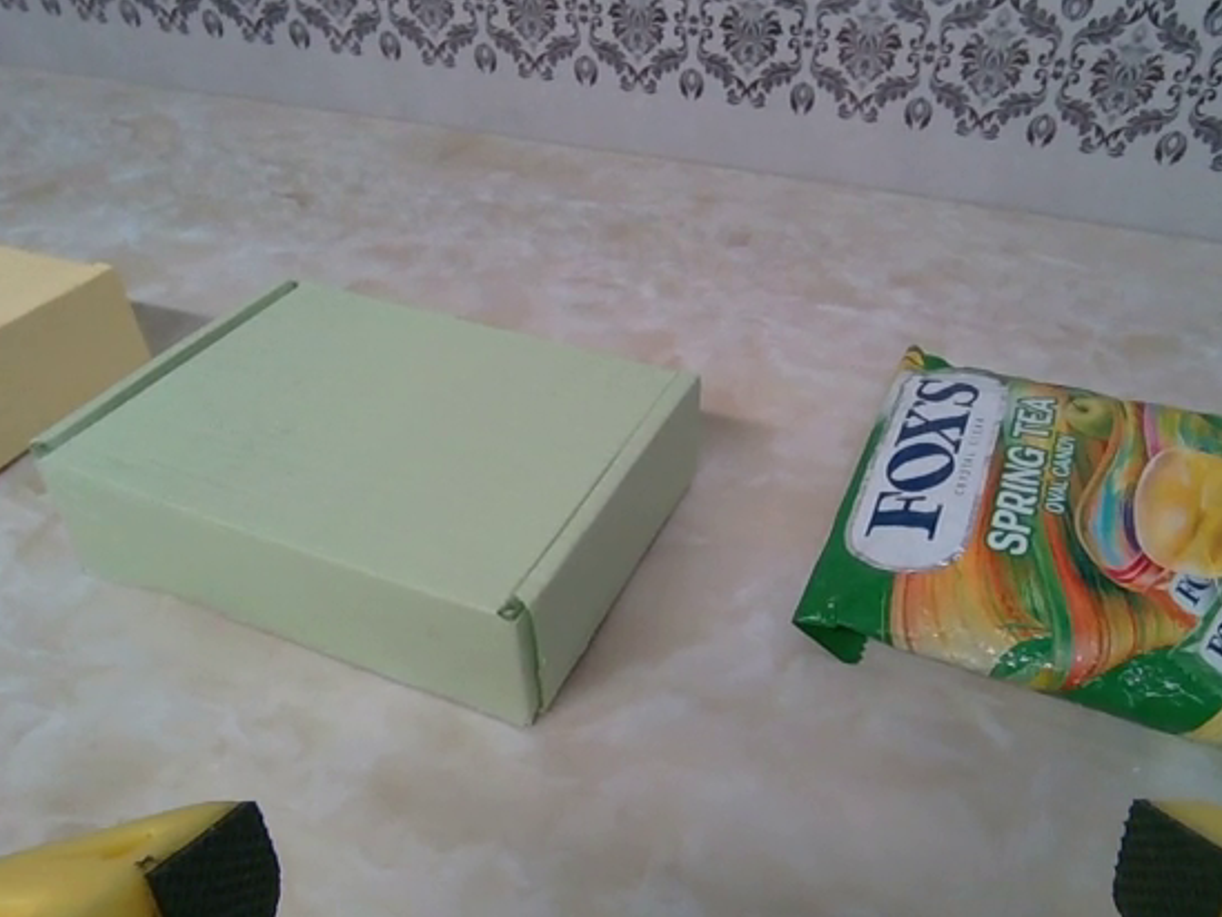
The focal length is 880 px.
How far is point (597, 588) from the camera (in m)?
0.229
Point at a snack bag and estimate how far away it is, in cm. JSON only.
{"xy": [1169, 568], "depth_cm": 22.7}
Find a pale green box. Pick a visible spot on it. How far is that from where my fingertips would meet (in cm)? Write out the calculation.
Where the fingertips would meet: pixel (703, 847), depth ≈ 9.3 cm
Pale green box: pixel (421, 495), depth ≈ 21.9 cm
Forward = object depth − fingertip depth = 21.9 − 9.3 = 12.6 cm
Right of the fingertips ≈ -7.0 cm
Down from the fingertips ≈ -4.1 cm
Total distance = √(forward² + right² + down²) = √(12.6² + (-7.0)² + (-4.1)²) = 15.0 cm
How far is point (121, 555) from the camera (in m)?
0.241
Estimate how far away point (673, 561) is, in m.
0.262
